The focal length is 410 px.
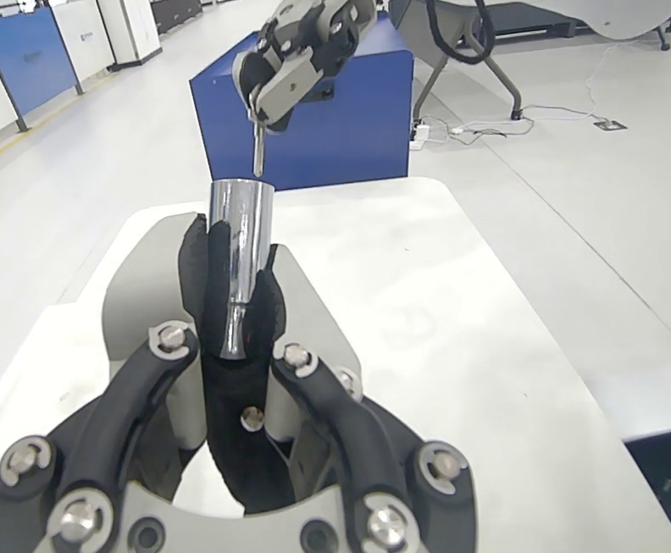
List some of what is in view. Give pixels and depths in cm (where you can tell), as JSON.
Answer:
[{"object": "key", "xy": [260, 150]}, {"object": "lock", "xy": [242, 212], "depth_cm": 11.7}]

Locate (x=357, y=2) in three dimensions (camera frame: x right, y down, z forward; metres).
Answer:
(0.017, -0.191, 0.279)

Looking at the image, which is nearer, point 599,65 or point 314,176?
point 314,176

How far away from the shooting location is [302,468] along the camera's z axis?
0.087 m

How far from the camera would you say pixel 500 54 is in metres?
3.804

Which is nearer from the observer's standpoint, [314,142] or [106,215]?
[314,142]

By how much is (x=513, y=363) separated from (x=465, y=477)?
1.326 feet

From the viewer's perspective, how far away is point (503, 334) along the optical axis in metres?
0.480

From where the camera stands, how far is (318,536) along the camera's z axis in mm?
64

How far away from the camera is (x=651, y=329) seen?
133.1 centimetres

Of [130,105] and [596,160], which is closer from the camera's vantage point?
[596,160]

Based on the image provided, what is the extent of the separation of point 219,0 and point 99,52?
8.356 ft

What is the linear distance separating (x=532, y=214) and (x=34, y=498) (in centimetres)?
197.4

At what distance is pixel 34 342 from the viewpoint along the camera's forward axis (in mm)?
426

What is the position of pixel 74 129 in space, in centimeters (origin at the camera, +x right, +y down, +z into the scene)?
(-241.8, -139.0, 331.4)

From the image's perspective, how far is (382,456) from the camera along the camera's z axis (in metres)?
0.074

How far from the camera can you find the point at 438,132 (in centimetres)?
256.6

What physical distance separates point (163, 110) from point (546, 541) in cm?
397.4
